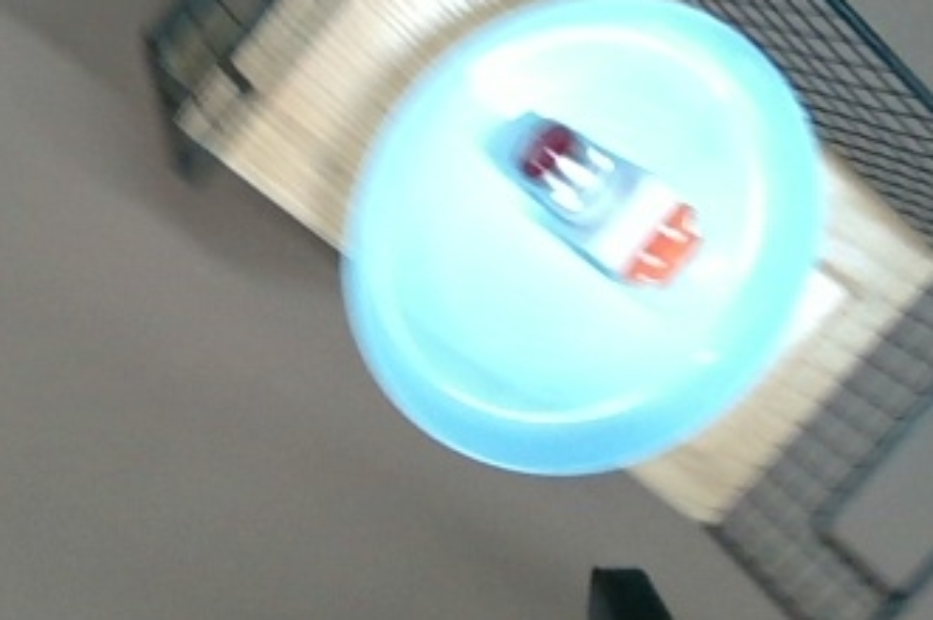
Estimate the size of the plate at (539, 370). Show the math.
Physical size ≈ 18.3 cm
Edges: (483, 461), (681, 10)
Size in pixels = sqrt((681 - 483)^2 + (461 - 10)^2) = 493 px
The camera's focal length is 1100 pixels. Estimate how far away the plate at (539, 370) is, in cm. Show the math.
Depth = focal length * physical size / size in pixels = 1100 * 18.3 / 493 = 40.8 cm
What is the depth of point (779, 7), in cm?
35.4
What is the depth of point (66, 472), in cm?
57.6
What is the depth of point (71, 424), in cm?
56.9
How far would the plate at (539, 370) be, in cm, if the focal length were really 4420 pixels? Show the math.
Depth = focal length * physical size / size in pixels = 4420 * 18.3 / 493 = 164.1 cm
